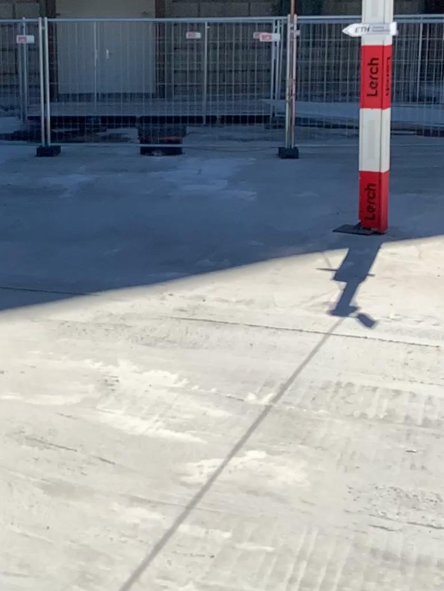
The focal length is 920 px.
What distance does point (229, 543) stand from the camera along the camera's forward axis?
9.25ft

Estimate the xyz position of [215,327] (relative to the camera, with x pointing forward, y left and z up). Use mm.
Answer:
(4806, 33, -163)

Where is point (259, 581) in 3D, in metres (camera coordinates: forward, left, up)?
(2.63, -0.10, -0.78)

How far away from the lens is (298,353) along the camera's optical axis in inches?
174

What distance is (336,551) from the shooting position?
2798 mm

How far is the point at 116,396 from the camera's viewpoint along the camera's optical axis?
389 cm

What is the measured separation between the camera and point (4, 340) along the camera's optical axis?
4.49m

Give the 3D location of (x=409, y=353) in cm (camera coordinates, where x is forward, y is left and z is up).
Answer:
(442, -88, -26)

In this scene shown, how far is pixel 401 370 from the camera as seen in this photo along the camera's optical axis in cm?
421

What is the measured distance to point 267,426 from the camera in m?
3.64

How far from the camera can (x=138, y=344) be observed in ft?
14.8

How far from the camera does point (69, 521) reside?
9.51 feet
